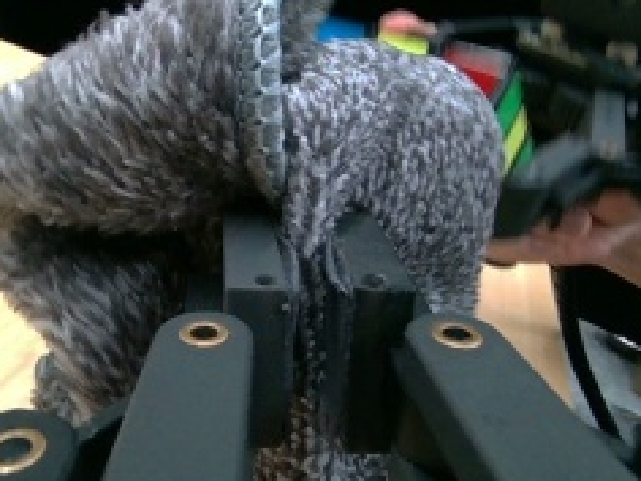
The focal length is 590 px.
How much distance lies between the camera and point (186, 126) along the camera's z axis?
0.089 meters

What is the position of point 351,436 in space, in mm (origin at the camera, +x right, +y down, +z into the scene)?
(4, 29, 88)

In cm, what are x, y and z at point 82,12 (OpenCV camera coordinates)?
(-52.9, -50.9, 124.2)

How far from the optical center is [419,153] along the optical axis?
0.100 m

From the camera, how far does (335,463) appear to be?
9.6 cm

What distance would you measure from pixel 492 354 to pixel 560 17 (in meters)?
0.219

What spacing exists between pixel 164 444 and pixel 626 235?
30.6 centimetres

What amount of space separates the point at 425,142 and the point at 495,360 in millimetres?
41

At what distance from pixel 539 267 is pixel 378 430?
0.430 metres

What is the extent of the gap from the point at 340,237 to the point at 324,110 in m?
0.020

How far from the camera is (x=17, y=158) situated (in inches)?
3.55

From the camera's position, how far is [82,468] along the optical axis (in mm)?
60

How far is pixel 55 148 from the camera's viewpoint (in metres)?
0.090

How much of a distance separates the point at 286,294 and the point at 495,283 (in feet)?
1.271

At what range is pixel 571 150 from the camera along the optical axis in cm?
19.1

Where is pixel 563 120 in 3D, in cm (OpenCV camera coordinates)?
(9.2, -4.6, 24.1)

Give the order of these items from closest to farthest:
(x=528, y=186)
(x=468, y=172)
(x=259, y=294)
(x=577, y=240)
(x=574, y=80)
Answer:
(x=259, y=294), (x=468, y=172), (x=528, y=186), (x=574, y=80), (x=577, y=240)

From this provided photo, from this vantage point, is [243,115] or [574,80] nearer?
[243,115]

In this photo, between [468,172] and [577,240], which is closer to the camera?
[468,172]

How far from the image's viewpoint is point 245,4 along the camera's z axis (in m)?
0.086

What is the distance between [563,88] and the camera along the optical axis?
24.1 cm

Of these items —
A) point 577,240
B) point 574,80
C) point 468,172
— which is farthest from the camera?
point 577,240
